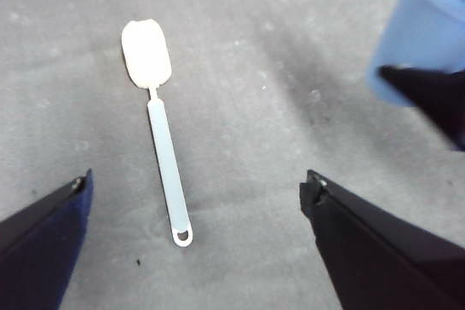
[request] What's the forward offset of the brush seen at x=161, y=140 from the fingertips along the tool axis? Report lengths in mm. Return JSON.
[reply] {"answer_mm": 265}
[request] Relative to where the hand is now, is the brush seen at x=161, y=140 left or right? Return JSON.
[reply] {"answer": "left"}
